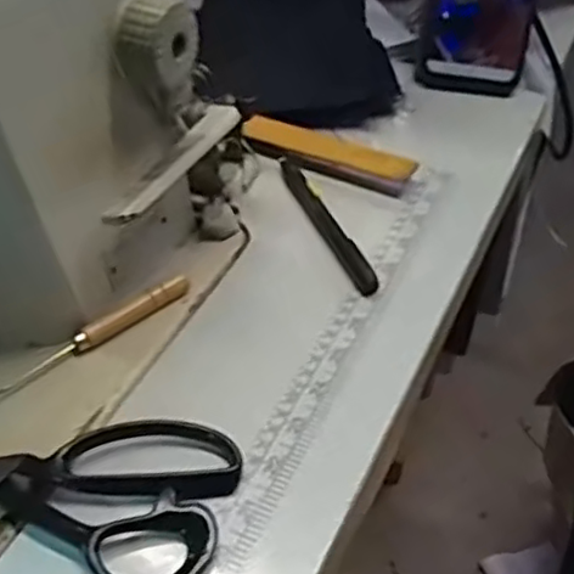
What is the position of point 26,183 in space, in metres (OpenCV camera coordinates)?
(-0.112, -0.044, 0.345)

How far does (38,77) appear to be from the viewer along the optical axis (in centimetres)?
33.2

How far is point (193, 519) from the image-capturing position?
0.329 meters

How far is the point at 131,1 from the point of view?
0.365 meters

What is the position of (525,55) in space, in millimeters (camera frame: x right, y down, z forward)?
(186, -179, 608)

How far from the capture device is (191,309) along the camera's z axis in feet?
1.426

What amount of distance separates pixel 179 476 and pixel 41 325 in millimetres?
116

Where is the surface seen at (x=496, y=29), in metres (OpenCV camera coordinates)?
(0.156, -0.190, 0.583)

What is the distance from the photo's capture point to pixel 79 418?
1.229 feet

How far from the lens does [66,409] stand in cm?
37.8

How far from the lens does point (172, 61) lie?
1.228 feet

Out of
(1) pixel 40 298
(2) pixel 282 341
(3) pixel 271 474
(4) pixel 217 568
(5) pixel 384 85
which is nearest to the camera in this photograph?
(4) pixel 217 568

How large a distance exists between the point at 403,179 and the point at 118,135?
0.197 metres

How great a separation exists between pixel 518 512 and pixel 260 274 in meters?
0.906

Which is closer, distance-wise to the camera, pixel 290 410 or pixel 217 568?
pixel 217 568

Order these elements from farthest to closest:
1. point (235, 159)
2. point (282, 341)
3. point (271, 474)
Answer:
point (235, 159) > point (282, 341) > point (271, 474)

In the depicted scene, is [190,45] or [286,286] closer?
[190,45]

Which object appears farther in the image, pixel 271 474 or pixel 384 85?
pixel 384 85

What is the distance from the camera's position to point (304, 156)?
52.1 cm

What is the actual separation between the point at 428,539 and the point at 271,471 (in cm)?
85.8

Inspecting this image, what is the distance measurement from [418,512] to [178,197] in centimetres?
85.2

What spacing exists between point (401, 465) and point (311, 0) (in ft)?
2.585

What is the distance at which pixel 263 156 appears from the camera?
0.531m
